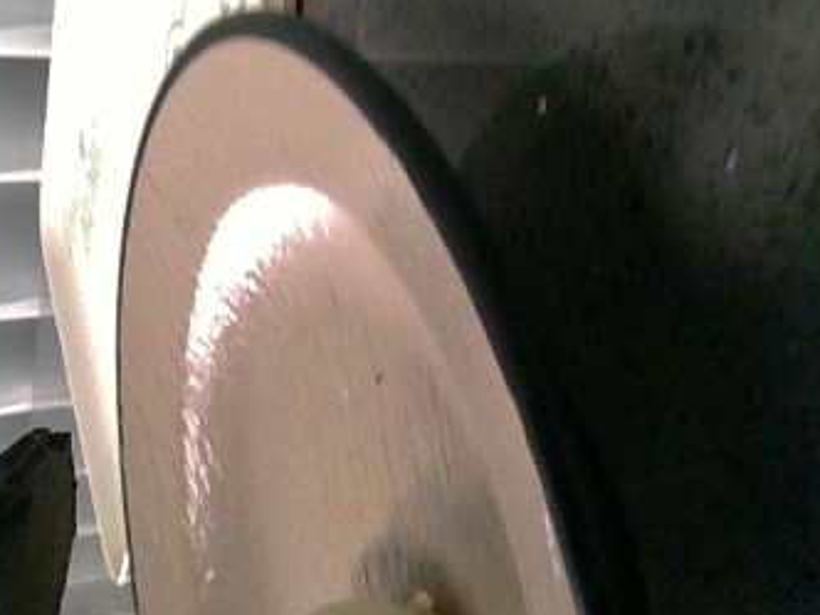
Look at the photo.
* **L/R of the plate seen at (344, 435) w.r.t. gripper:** Left.
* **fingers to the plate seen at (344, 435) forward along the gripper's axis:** 3.4 in.
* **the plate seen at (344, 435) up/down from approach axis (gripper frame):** Down 2.8 in.
